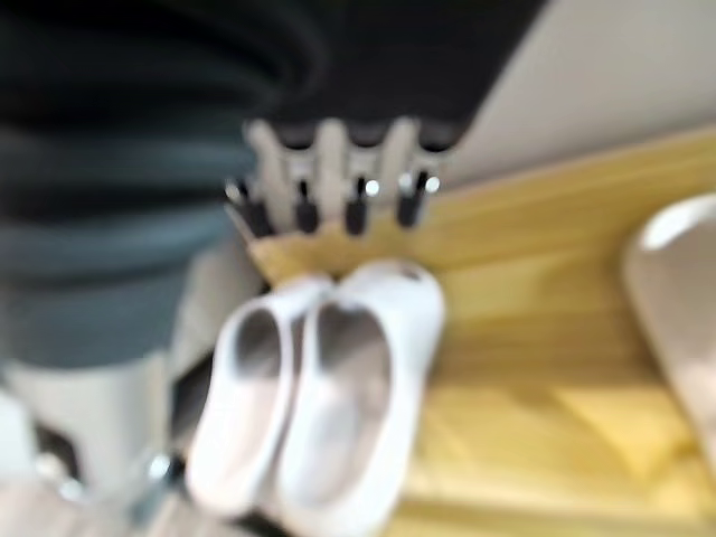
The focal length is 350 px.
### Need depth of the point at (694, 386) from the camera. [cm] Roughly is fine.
about 22cm

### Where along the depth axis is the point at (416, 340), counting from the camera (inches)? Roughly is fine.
about 12in

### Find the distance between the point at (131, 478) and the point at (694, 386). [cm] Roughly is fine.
about 34cm

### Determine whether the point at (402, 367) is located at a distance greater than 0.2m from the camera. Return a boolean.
true

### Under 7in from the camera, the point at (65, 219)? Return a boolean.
true

